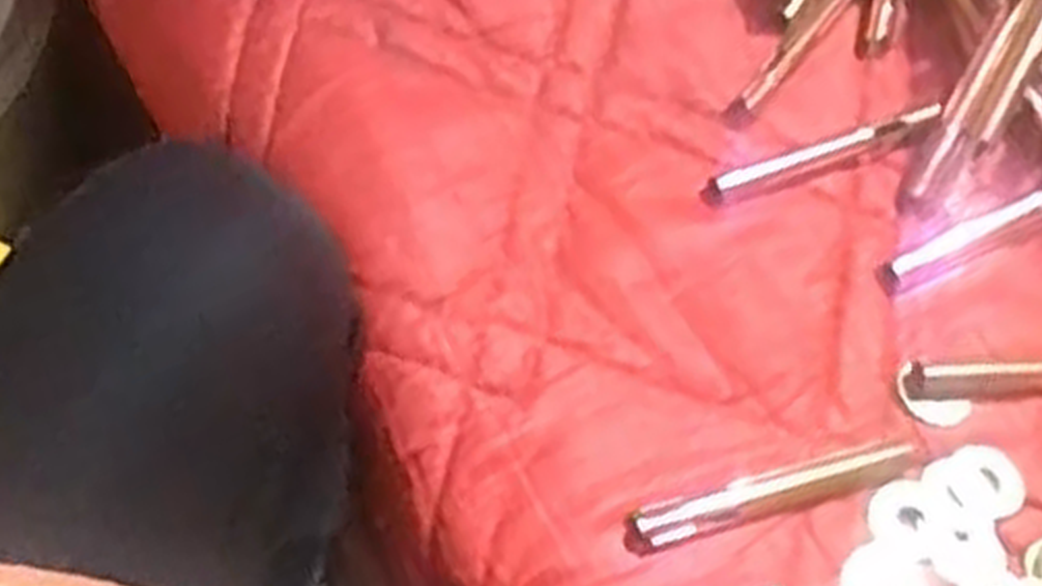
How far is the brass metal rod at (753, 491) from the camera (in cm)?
38.9
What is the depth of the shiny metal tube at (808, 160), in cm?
45.6
